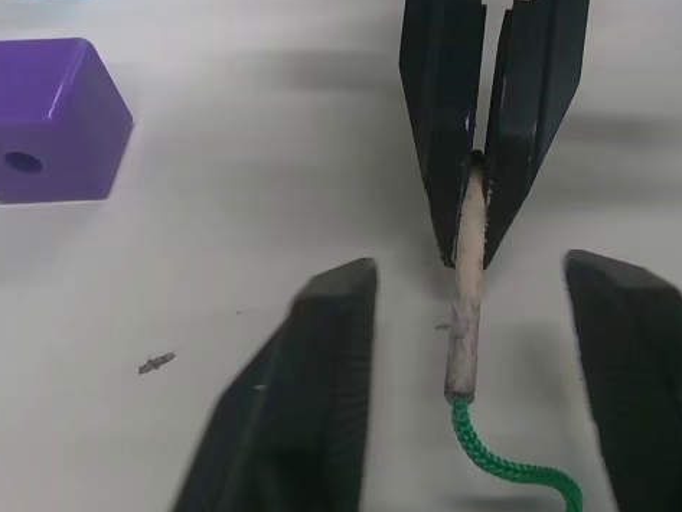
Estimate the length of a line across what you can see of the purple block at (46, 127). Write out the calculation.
Real size ≈ 3.9 cm
Opposite edges: (46, 41), (46, 201)
Size in pixels = 201 − 41 = 160 px
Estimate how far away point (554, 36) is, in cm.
10.8
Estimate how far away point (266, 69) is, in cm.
17.5
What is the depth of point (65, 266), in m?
0.133
